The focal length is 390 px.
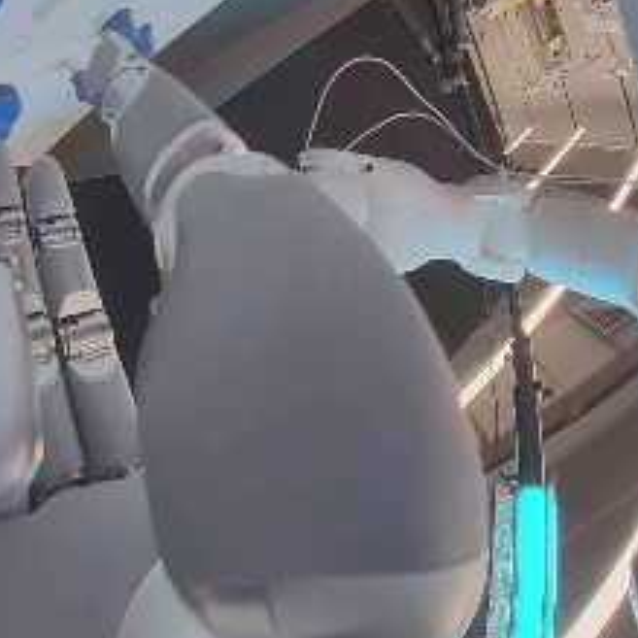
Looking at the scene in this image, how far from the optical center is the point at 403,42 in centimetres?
72.1

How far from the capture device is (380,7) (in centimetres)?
69.2

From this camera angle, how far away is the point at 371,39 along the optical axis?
70.4 cm

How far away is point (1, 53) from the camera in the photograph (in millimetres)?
149

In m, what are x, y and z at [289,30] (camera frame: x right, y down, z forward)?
(-0.022, -0.338, 0.527)

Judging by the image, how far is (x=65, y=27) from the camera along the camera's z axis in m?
0.173

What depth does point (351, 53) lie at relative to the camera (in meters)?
0.702

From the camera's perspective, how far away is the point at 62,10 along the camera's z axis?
0.157m

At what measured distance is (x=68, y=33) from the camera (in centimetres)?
17.9

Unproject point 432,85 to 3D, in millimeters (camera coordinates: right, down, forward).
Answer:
(251, -355, 752)

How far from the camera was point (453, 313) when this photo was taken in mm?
1317

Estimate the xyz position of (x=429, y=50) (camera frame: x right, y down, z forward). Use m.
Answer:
(0.248, -0.403, 0.724)
